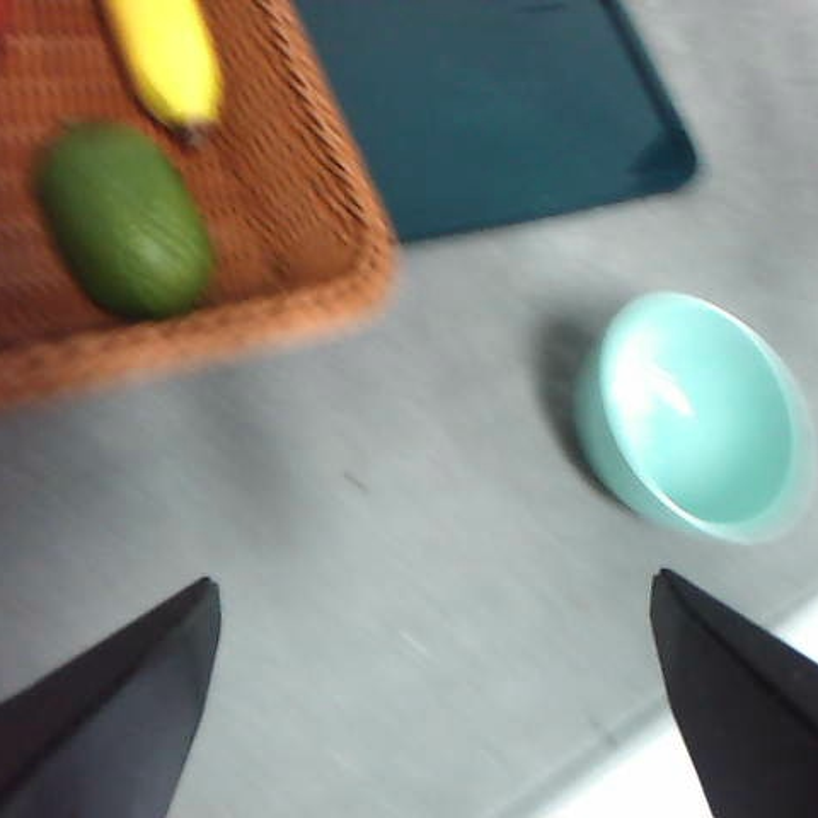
For this image, determine the depth of the avocado at x=128, y=218. No need to be exact. -> 11 in
The avocado at x=128, y=218: how wide? No need to be exact. -> 2 in
What's the distance between the teal bowl at x=696, y=414 and the avocado at x=128, y=218? No need to be exact. -> 12 in
Where along the depth axis is the banana at x=167, y=57, counting from the camera? No need to be exact. -> 13 in
